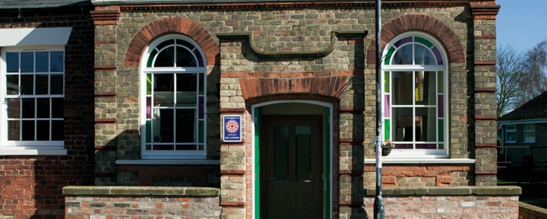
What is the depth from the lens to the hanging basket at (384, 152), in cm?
955.5
